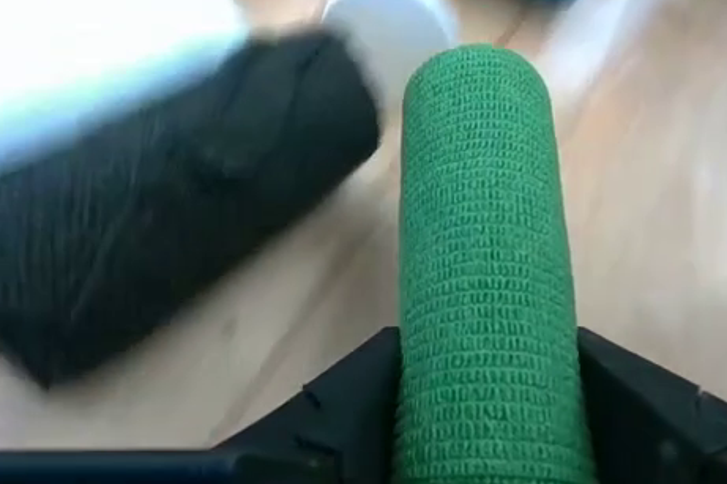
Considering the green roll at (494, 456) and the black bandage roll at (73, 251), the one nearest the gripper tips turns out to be the green roll.
